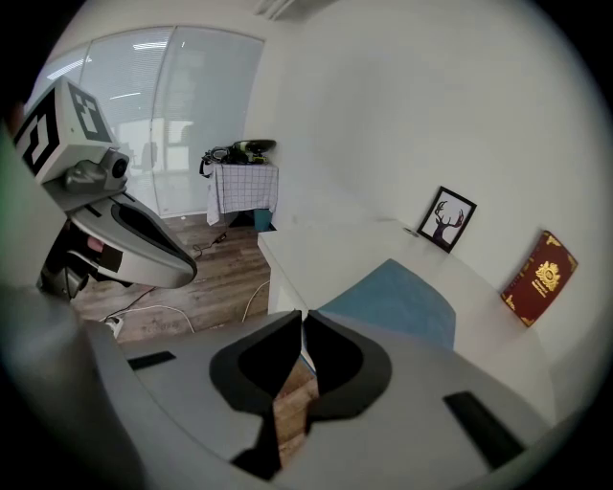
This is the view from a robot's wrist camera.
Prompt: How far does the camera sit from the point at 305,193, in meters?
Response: roughly 1.077 m

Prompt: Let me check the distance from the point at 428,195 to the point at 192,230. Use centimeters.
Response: roughly 199.1 cm

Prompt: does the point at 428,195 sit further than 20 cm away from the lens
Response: yes

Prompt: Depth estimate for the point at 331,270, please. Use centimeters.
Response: roughly 19.8 cm

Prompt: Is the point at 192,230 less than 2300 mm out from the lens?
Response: yes

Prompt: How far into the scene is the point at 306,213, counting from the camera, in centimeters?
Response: roughly 109.6 cm

